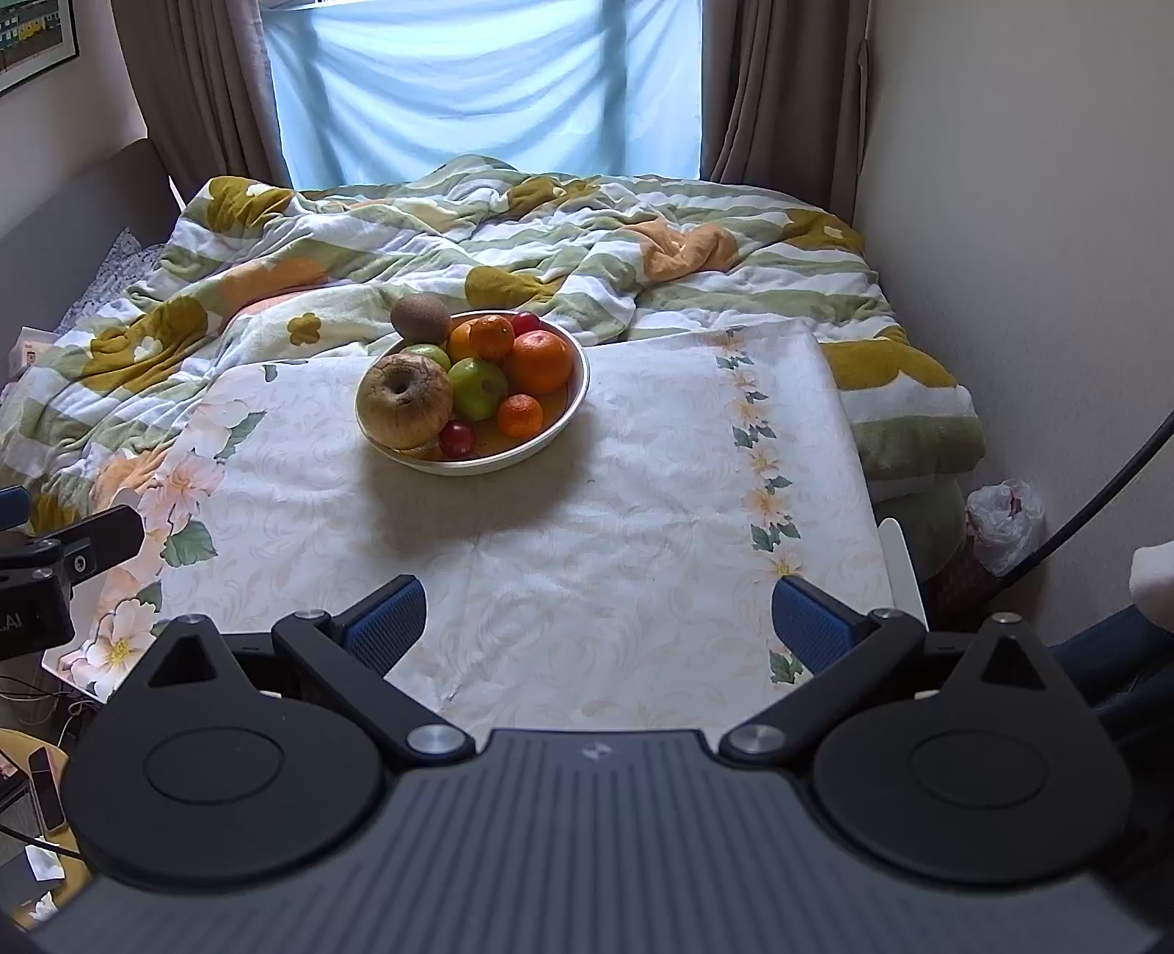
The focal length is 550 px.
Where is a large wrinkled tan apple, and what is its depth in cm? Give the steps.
Location: (405, 392)
Endpoints: (377, 441), (431, 360)
Size in the image = sqrt((431 - 377)^2 + (441 - 360)^2) = 97 px
True size: about 7.1 cm
Depth = focal length * true size / size in the image = 550 * 7.1 / 97 = 40.3 cm
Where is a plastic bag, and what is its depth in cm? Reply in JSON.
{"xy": [1004, 514], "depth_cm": 67.3}
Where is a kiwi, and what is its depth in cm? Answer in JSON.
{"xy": [422, 319], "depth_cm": 45.2}
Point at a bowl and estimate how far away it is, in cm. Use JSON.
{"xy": [580, 372], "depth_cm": 45.0}
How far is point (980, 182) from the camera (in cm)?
71.5
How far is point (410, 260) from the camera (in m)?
0.97
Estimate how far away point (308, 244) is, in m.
0.93
